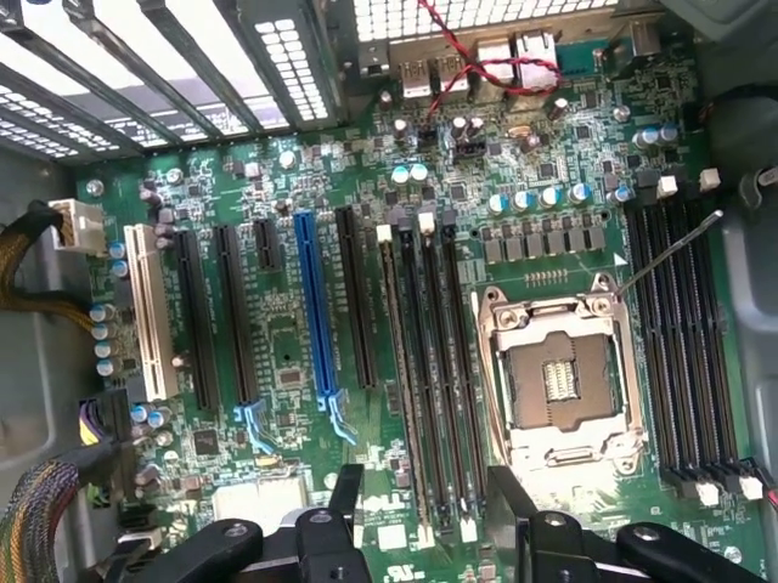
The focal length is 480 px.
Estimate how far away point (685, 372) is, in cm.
23.6
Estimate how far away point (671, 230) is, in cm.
23.5
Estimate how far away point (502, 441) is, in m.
0.235
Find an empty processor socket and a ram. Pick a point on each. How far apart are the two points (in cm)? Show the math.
Empty processor socket: pixel (558, 383), depth: about 23.9 cm
Ram: pixel (402, 363), depth: about 23.8 cm
Gap in the image plane: about 7.9 cm
Depth gap = 23.9 - 23.8 = 0.1 cm
Total distance = sqrt(gap in the image plane^2 + depth gap^2) = sqrt(7.9^2 + 0.1^2) = 7.9 cm
